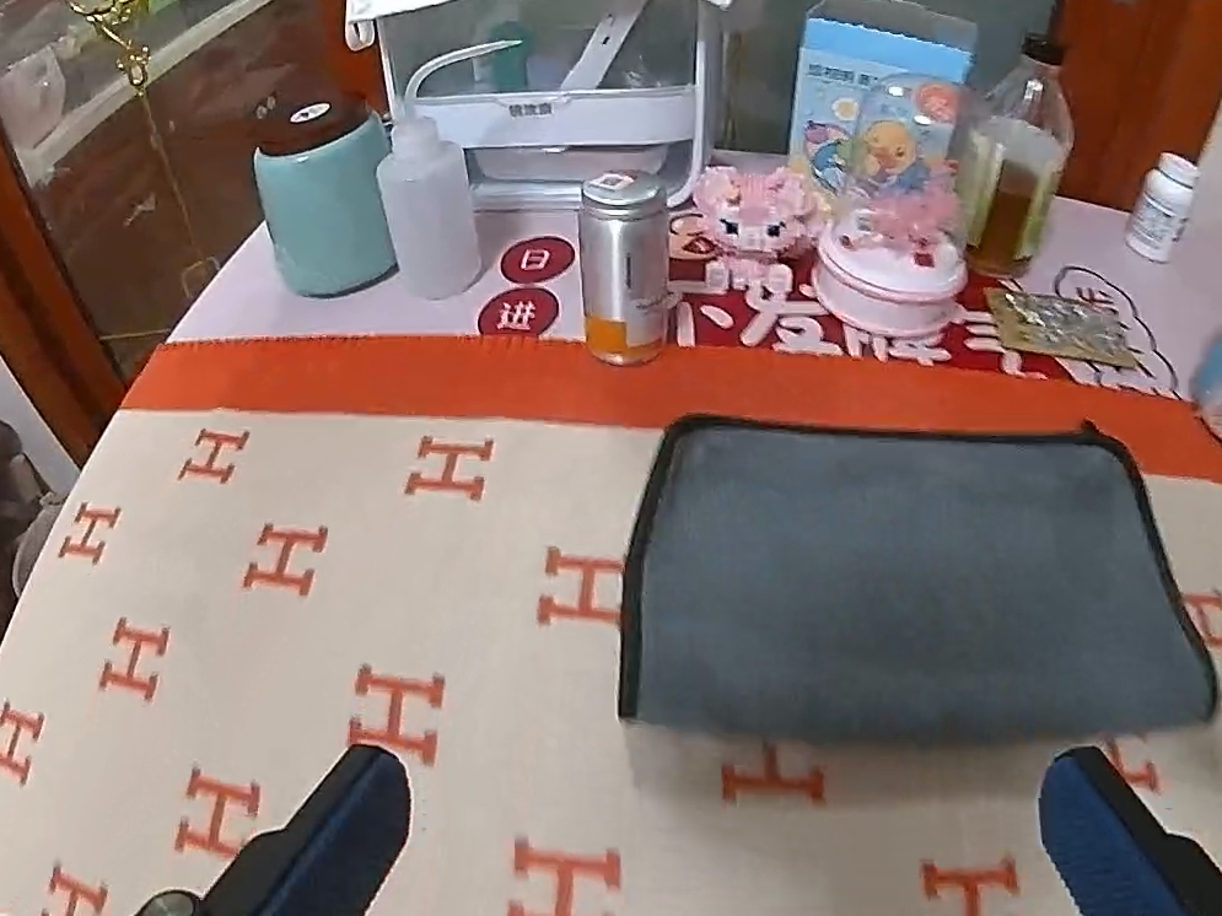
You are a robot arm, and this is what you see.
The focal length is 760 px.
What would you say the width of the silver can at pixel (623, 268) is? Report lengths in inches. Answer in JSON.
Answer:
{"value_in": 2.0}
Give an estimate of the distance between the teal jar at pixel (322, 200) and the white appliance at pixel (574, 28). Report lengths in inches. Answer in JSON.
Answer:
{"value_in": 8.4}
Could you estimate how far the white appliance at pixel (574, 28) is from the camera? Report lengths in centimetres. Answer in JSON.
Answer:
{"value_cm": 44.1}
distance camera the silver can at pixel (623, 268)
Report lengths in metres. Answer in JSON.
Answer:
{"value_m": 0.408}
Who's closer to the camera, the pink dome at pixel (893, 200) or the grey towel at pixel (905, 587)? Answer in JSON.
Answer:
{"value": "grey towel"}
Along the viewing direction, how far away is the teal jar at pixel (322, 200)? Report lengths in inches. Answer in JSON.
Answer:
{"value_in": 17.1}
